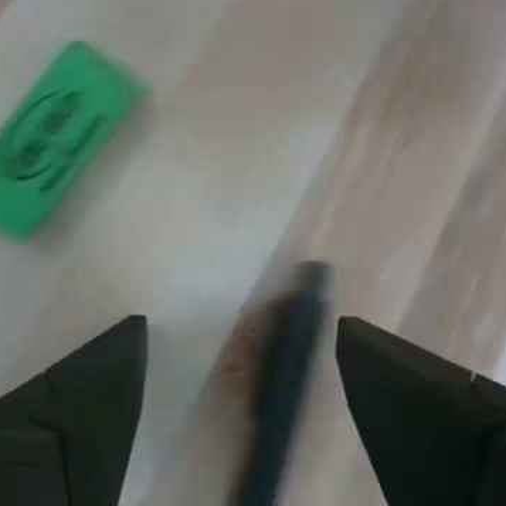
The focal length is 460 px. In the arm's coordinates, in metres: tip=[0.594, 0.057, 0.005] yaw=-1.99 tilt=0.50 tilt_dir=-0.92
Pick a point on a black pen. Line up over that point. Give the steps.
Black pen: pixel (284, 377)
Where the gripper would land: (230, 328)
Error right in the picture ≈ 0.015 m
Error up in the picture ≈ -0.013 m
Picture right, in the arm's axes = (cos(yaw), sin(yaw)) = (cos(-1.99), sin(-1.99)) = (-0.407, -0.913)
Picture up, in the arm's axes = (-sin(yaw), cos(yaw)) = (0.913, -0.407)
Move = error right × picture right + error up × picture up = 0.015 × (-0.407, -0.913) + (-0.013) × (0.913, -0.407) = (-0.018, -0.008) m
Goal = tip + move = (0.594, 0.057) + (-0.018, -0.008) = (0.576, 0.049) m
Length of the move = √((-0.018)² + (-0.008)²) = 0.01970 m
Lined up to begin with (within 0.02 m)? 0.01970 < 0.02, so yes
